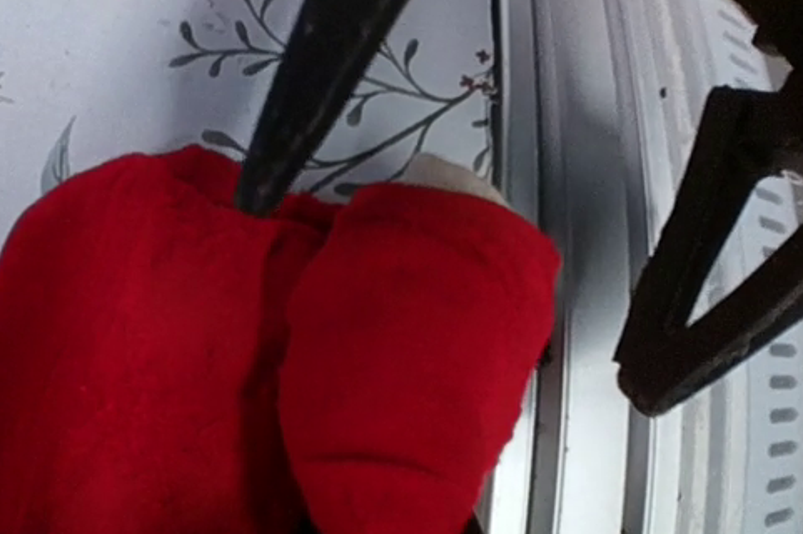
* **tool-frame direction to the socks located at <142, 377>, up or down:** Up.
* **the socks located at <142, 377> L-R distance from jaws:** Left by 4.3 centimetres.
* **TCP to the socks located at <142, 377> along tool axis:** 0.7 centimetres.
